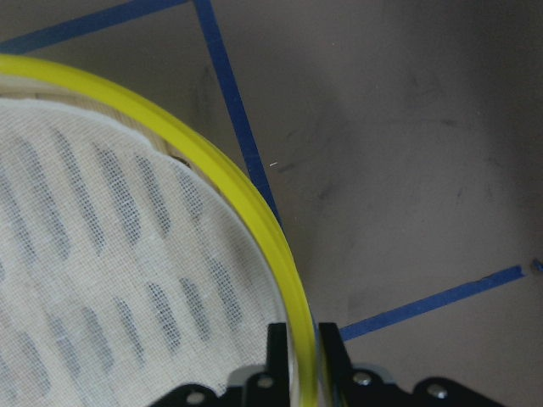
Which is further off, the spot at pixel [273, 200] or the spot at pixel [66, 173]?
the spot at pixel [273, 200]

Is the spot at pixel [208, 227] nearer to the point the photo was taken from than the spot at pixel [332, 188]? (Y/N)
Y

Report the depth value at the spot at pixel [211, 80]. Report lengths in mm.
241 millimetres

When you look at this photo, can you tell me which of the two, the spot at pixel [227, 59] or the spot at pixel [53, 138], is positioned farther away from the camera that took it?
the spot at pixel [227, 59]

